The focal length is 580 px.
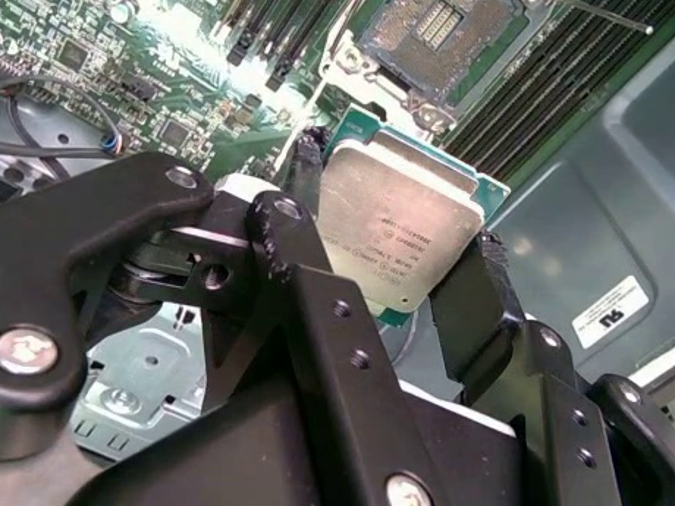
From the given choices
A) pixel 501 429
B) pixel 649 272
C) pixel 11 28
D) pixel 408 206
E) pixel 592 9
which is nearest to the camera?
pixel 501 429

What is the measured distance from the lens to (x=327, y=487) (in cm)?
6.7

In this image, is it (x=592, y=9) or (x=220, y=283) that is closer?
(x=220, y=283)

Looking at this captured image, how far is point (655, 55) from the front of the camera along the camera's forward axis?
0.267 m

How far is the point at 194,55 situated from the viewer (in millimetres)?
276

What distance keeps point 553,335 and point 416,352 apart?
0.198 m

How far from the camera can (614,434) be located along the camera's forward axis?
109 millimetres

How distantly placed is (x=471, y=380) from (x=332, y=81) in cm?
18.4

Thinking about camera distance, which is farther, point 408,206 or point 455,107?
point 455,107

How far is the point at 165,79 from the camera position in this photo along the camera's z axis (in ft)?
0.929

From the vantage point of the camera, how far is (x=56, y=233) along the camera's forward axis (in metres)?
0.080

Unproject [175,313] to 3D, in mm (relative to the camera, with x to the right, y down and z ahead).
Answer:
(-73, 27, 262)

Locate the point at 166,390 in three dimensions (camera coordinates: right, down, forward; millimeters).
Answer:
(-85, 69, 292)

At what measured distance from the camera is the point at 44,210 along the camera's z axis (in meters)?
0.083

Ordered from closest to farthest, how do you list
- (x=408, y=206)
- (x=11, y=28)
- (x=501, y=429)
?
(x=501, y=429)
(x=408, y=206)
(x=11, y=28)

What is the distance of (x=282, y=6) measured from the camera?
0.259 meters

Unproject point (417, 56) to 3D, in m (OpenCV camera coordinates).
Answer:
(0.037, -0.092, 0.269)

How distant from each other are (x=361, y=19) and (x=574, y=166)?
12.4 cm

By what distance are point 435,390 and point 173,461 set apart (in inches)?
9.15

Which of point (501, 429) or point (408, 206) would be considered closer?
point (501, 429)

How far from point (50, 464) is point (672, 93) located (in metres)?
0.277

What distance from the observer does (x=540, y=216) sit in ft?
0.932
